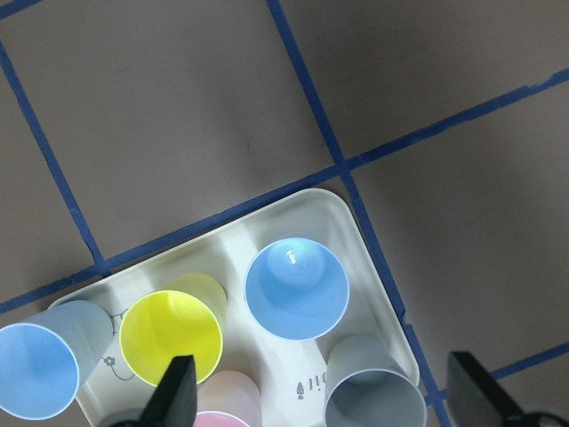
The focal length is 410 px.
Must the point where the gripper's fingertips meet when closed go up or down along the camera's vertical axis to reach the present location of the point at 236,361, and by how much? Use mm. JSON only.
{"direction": "down", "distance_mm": 81}

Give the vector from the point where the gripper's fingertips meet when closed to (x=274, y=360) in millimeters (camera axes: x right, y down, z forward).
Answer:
(-24, 80, 228)

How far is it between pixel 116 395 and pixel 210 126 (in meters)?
0.267

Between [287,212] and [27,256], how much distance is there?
9.63 inches

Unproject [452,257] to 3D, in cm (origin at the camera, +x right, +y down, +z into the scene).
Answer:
(15.2, 3.9, 37.9)

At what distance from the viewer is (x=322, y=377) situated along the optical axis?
1.279 ft

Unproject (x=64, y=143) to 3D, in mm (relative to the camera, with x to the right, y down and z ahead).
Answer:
(-199, -64, 368)

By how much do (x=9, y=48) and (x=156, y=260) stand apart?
0.224 m

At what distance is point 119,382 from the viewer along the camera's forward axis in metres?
0.388

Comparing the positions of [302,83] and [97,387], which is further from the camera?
[97,387]

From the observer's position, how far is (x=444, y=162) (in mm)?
368

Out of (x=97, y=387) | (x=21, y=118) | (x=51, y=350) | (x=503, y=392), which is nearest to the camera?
(x=503, y=392)

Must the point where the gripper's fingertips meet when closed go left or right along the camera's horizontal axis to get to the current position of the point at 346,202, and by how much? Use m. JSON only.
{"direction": "right", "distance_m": 0.041}

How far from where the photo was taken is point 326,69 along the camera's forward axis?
35.8cm

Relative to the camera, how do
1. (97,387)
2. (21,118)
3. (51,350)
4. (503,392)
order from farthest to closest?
1. (97,387)
2. (21,118)
3. (51,350)
4. (503,392)

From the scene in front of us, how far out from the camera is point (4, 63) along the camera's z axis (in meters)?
0.359

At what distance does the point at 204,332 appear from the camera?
36.2 cm

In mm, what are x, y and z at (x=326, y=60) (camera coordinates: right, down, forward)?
(34, -134, 357)

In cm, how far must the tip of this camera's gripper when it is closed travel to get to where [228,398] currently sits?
20.4

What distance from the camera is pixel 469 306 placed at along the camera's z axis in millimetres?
385

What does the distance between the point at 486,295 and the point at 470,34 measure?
23.4 cm

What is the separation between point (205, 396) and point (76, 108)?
27.3 cm

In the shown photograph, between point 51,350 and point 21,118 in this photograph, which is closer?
point 51,350

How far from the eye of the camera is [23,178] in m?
0.372

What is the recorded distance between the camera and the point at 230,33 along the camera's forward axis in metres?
0.355

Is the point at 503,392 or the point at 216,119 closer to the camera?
the point at 503,392

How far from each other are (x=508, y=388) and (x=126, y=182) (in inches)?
16.08
